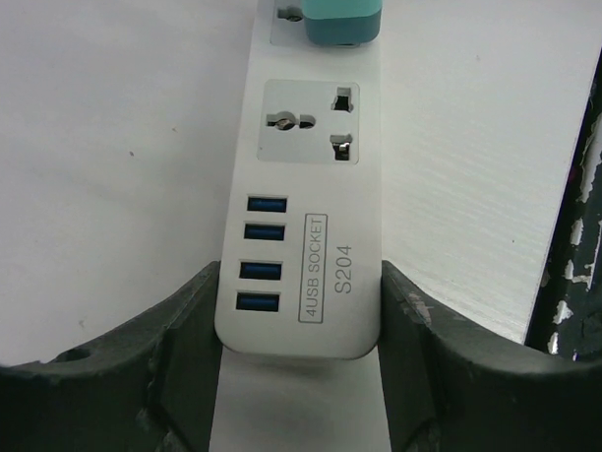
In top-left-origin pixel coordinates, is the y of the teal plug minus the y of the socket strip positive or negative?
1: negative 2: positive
1: negative
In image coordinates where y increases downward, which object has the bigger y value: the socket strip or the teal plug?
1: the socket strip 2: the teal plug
1: the socket strip
